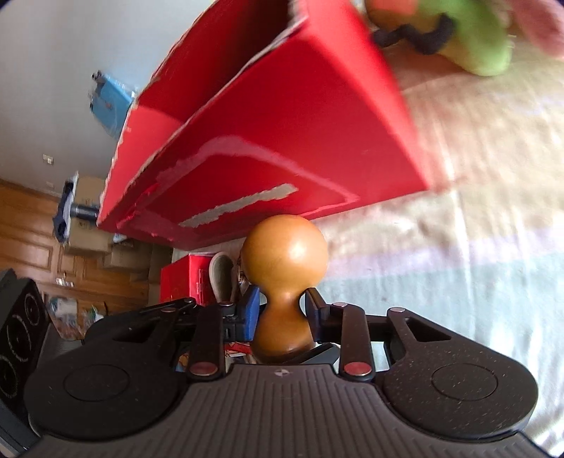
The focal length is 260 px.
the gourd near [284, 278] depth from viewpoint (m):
0.13
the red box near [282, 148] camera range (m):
0.11
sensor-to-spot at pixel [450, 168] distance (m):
0.14
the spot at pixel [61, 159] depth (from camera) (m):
1.12
